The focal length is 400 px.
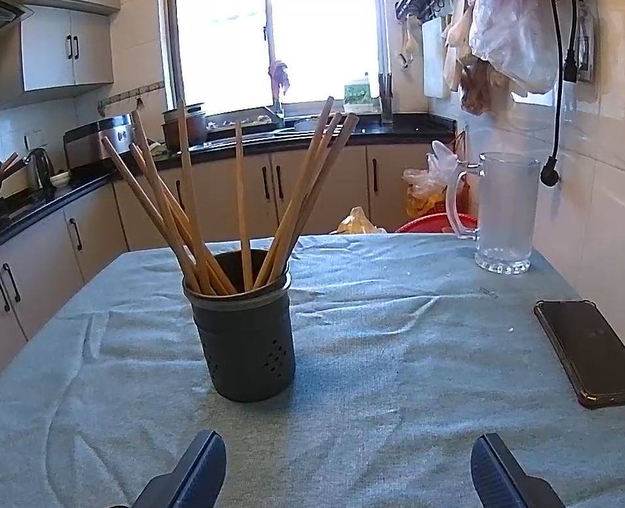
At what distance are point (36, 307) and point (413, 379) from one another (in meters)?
1.271

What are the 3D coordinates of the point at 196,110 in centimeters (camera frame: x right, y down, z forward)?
(-57.0, -72.4, 183.2)

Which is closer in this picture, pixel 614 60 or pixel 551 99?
pixel 614 60

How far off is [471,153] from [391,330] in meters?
1.029

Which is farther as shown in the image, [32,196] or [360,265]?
[32,196]

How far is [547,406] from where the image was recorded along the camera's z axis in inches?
10.24

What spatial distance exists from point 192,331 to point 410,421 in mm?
253

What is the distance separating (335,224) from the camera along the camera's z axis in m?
1.599

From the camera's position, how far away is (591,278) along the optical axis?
54.5 centimetres

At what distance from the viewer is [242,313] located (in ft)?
0.893

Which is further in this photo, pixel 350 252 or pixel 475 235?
pixel 350 252

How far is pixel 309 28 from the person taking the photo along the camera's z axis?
1.872 metres

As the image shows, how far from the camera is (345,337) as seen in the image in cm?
37.7

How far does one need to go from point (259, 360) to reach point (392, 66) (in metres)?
1.863

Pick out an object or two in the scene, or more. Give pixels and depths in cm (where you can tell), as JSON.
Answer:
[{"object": "clear glass mug", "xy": [505, 213]}, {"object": "black phone", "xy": [592, 354], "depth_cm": 29.8}, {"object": "wooden chopsticks", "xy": [191, 198]}, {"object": "bright window", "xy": [278, 19]}, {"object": "dark round holder", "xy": [248, 336], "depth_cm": 28.1}]

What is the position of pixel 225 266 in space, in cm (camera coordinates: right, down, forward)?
(-7.2, 0.9, 32.7)

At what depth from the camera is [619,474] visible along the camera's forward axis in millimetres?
183

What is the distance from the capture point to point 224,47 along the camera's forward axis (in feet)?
6.415
